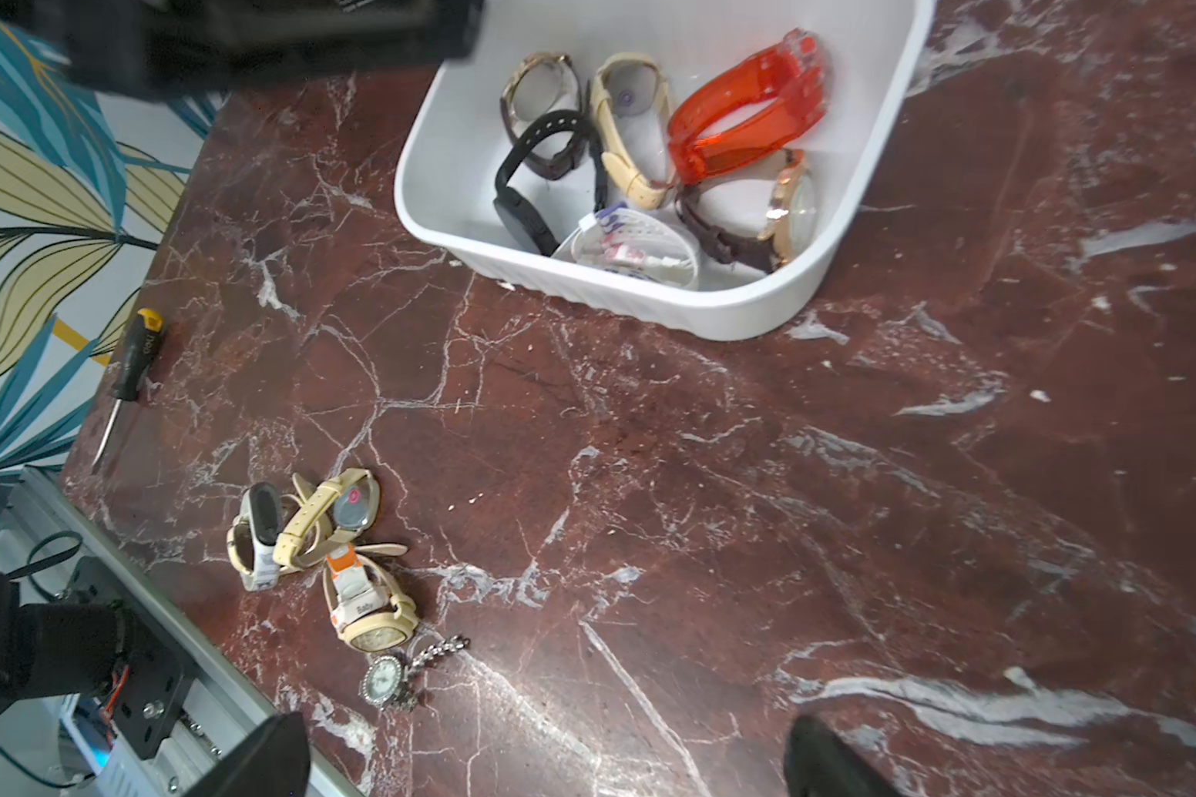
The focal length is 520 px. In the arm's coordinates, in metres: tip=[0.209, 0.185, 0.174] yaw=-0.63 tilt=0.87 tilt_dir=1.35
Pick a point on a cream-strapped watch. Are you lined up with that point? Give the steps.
Cream-strapped watch: pixel (628, 85)
Where the gripper would land if it went straight down: (693, 675)
Gap right in the image ≈ -0.005 m
Gap up in the image ≈ 0.296 m
Image right, in the arm's axes = (cos(yaw), sin(yaw)) = (cos(-0.63), sin(-0.63)) = (0.808, -0.589)
Image up, in the arm's axes = (-sin(yaw), cos(yaw)) = (0.589, 0.808)
Move = gap right · image right + gap up · image up = -0.005 · (0.808, -0.589) + 0.296 · (0.589, 0.808) = (0.170, 0.242) m
Goal = tip + move = (0.209, 0.185) + (0.170, 0.242) = (0.379, 0.427) m
Distance to move = √(0.170² + 0.242²) = 0.296 m
Lined up (within 0.02 m)? 0.296 ≥ 0.02, so no
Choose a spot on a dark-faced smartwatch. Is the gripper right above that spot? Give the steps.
Dark-faced smartwatch: pixel (520, 216)
Where the gripper would land if it went straight down: (693, 675)
Gap right in the image ≈ -0.064 m
Gap up in the image ≈ 0.219 m
Image right, in the arm's axes = (cos(yaw), sin(yaw)) = (cos(-0.63), sin(-0.63)) = (0.808, -0.589)
Image up, in the arm's axes = (-sin(yaw), cos(yaw)) = (0.589, 0.808)
Move = gap right · image right + gap up · image up = -0.064 · (0.808, -0.589) + 0.219 · (0.589, 0.808) = (0.077, 0.215) m
Goal = tip + move = (0.209, 0.185) + (0.077, 0.215) = (0.286, 0.400) m
Distance to move = √(0.077² + 0.215²) = 0.228 m
Lined up (within 0.02 m)? 0.228 ≥ 0.02, so no
